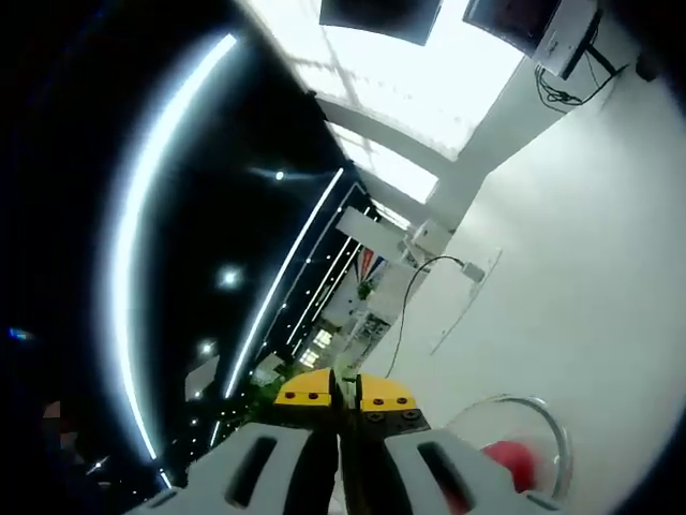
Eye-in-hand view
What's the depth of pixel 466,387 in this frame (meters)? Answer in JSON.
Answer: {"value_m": 0.282}
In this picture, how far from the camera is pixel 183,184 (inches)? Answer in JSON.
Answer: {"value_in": 64.8}
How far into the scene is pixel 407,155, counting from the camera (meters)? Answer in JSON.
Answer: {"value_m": 2.391}
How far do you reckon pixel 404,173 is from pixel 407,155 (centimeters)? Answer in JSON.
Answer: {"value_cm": 74.9}
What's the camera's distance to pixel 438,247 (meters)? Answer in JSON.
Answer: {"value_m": 2.947}
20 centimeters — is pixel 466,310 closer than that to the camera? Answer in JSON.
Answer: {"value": false}
